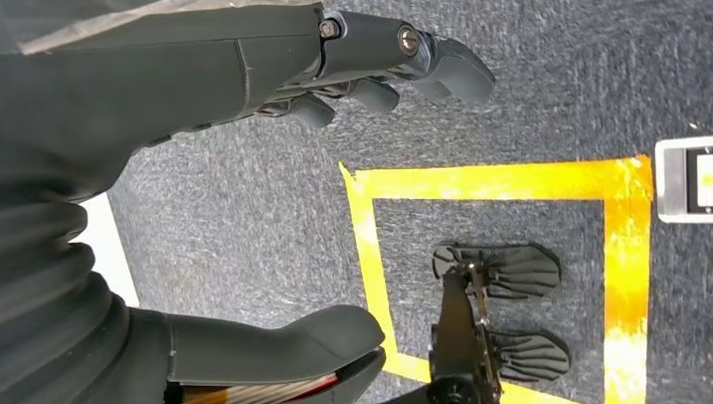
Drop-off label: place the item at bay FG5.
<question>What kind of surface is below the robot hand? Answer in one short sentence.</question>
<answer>It is a grey, carpet-like floor.</answer>
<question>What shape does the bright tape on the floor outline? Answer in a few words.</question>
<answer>A square</answer>
<question>distance from camera to the spot at pixel (368, 273) in meters? Digits only.</question>
<answer>1.02</answer>
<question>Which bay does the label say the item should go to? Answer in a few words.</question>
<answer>Bay FG5</answer>
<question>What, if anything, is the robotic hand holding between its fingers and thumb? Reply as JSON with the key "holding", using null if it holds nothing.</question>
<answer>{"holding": null}</answer>
<question>Tell me: the yellow tape square at (626, 298) or the spot at pixel (157, 302), which is nearer the camera?</question>
<answer>yellow tape square at (626, 298)</answer>
